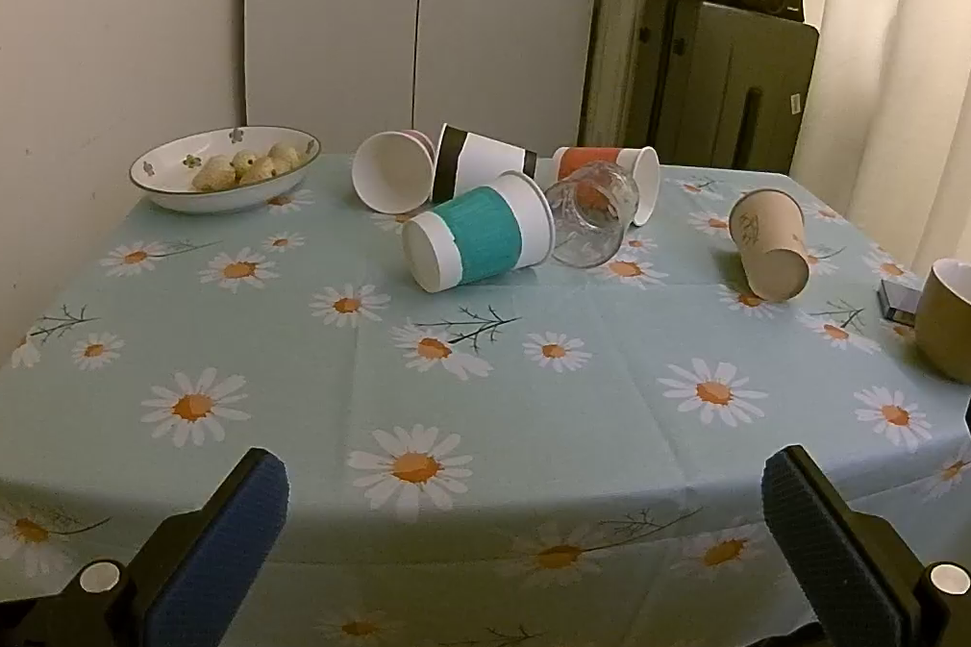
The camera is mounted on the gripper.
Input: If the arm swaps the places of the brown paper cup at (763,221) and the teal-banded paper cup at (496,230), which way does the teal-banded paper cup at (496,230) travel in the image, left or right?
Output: Right
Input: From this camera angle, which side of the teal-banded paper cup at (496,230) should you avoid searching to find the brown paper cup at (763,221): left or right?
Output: Left
